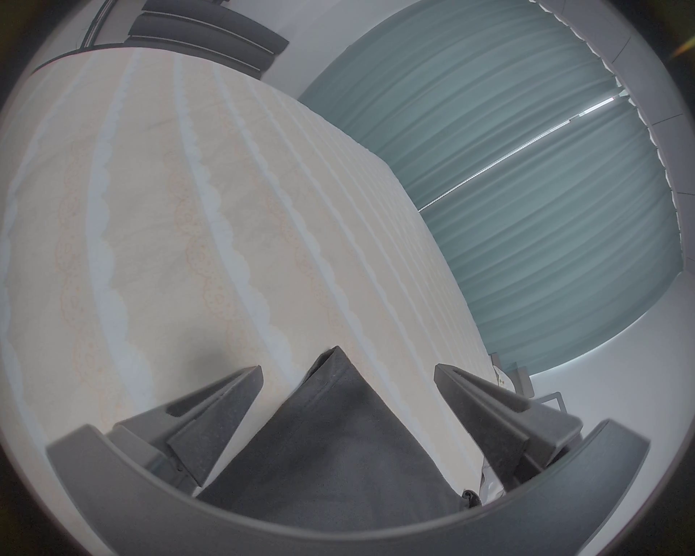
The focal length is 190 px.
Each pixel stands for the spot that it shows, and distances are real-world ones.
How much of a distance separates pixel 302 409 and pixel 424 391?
18.6 cm

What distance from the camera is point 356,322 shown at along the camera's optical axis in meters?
0.18

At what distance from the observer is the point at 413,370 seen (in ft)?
0.70

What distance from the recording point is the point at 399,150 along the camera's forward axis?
3.893 feet

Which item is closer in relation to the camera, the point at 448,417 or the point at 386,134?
the point at 448,417

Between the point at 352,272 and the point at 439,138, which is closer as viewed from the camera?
the point at 352,272

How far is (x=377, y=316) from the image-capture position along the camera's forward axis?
0.21 meters

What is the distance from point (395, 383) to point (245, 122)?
361mm

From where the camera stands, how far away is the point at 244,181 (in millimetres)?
145

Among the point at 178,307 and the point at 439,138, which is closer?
the point at 178,307

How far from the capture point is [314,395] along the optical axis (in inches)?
4.20

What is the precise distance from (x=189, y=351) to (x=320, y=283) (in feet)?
0.36

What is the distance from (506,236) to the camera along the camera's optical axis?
1004mm

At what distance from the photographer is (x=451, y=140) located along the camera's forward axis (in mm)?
995

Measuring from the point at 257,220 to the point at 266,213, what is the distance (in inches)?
0.60

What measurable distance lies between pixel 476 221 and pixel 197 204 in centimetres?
142.5

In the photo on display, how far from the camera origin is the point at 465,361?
0.44 metres

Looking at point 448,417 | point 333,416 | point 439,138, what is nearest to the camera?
point 333,416

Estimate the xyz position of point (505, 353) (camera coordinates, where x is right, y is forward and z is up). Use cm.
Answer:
(130.8, 118.5, -62.7)

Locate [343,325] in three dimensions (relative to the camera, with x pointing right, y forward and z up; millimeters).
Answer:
(-3, 162, -43)

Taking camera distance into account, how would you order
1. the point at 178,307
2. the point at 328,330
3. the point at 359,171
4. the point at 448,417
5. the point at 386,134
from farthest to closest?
the point at 386,134 → the point at 359,171 → the point at 448,417 → the point at 328,330 → the point at 178,307

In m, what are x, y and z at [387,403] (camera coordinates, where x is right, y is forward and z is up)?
(0.040, 0.156, -0.121)
